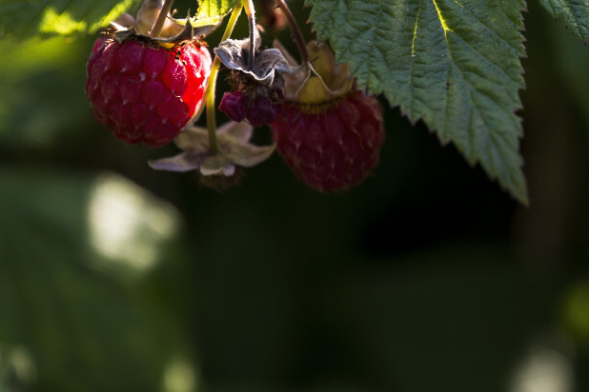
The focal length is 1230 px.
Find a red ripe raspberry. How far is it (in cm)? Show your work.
Location: (146, 87)
Edge pixels: (87, 88), (206, 86)
Size in pixels = sqrt((206 - 87)**2 + (88 - 86)**2) = 119 px
True size ~ 1.8 cm
Distance = focal length * true size / size in pixels = 1230 * 1.8 / 119 = 18.6 cm
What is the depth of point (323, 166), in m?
0.20
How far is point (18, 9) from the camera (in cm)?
17.0
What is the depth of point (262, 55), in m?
0.18
